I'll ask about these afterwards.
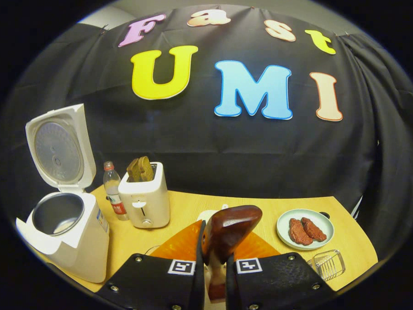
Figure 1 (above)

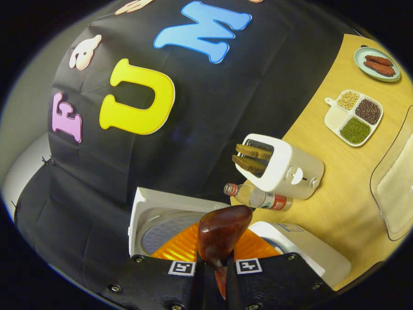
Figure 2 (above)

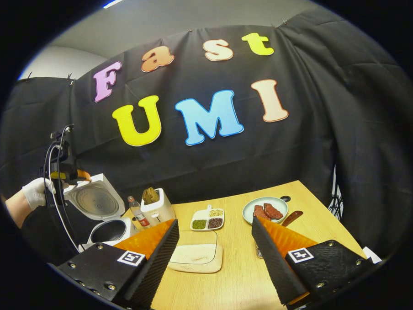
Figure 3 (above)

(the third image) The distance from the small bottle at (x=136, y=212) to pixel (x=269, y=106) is 96.0 centimeters.
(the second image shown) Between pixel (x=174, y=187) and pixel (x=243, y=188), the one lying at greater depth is pixel (x=174, y=187).
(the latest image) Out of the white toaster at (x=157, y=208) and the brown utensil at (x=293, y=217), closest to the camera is the brown utensil.
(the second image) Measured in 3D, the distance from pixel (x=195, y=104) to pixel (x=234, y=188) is 37.2 centimeters.
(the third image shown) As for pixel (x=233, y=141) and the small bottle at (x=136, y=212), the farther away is pixel (x=233, y=141).
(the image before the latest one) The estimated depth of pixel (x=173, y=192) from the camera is 69.6 centimeters.
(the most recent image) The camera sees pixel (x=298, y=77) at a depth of 70.7 centimeters.
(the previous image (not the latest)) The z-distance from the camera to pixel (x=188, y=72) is 45.1 centimeters.
